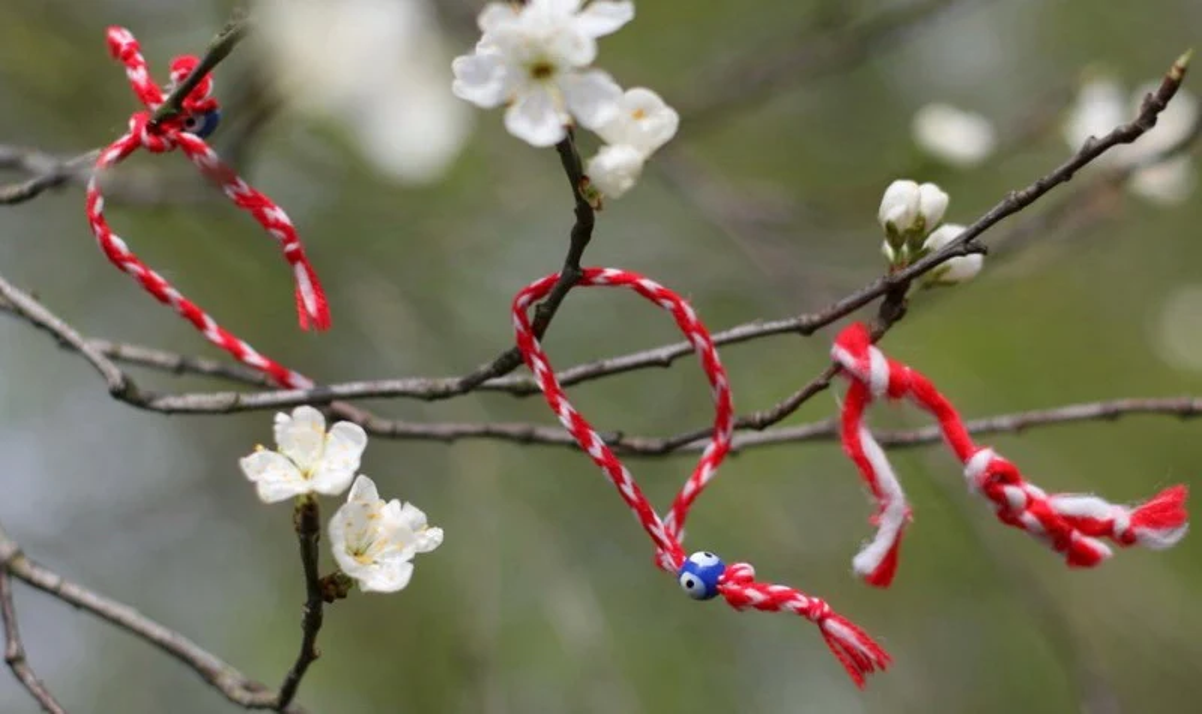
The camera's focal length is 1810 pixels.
**please estimate depth for the thin twig at <676, 349>
Measure in meters.**
0.350

**How far away does the blossom cluster at <364, 511> sit from the point where this was shot (meters)?**
0.310

**Find the depth of the white blossom at <305, 457>. Measure in meters.**
0.305

**How far from the white blossom at <305, 457> is the spot at pixel <307, 478> (meters)?**
0.004

**Report the depth value at the spot at pixel <403, 535>. Measure in meters.**
0.314

**Estimate the true distance between the thin twig at <676, 349> and the flower petal at <340, 459>. Measure in meters.**
0.077

**I'd like the distance from the camera to the flower petal at <340, 459>. Measure in meters.**
0.305

**If you measured from the camera, how much farther would the tied string on twig at <672, 526> be than the spot at pixel <555, 93> (meters)?**
0.055

